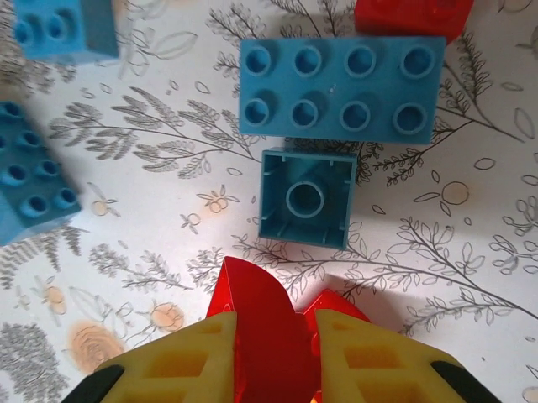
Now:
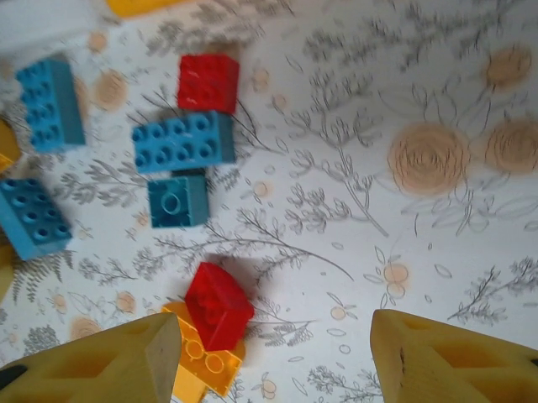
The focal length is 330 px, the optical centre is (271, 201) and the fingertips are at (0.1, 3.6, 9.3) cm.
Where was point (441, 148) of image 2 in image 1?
out of view
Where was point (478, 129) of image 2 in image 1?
out of view
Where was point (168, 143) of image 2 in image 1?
[326, 88]
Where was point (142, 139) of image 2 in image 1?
[267, 70]
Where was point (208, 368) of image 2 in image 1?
out of view
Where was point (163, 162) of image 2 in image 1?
[308, 123]
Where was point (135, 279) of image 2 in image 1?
[188, 288]
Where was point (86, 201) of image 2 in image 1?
[111, 157]
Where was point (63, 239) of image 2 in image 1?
[68, 214]
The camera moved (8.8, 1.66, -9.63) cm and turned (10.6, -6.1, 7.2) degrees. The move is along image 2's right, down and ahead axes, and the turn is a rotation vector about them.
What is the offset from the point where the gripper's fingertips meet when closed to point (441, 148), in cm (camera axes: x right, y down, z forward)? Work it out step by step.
Same point in image 1: out of view, so can't triangulate
Depth ~ 17.2 cm
Right of the camera = (x - centre x) * depth / focal length = (441 - 271) * 17.2 / 330 = 8.9 cm
Down from the camera = (y - centre y) * depth / focal length = (148 - 201) * 17.2 / 330 = -2.8 cm
From the fingertips = (right, down, depth) - fingertips = (8.9, -2.8, 17.2) - (0.1, 3.6, 9.3) = (8.8, -6.4, 7.9) cm
Between the fingers? no
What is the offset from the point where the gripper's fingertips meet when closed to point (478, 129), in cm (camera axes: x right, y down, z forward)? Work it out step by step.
Same point in image 1: out of view, so can't triangulate
Depth ~ 16.5 cm
Right of the camera ~ 10.5 cm
Down from the camera ~ -3.6 cm
From the fingertips = (right, down, depth) - fingertips = (10.5, -3.6, 16.5) - (0.1, 3.6, 9.3) = (10.4, -7.2, 7.2) cm
Between the fingers? no
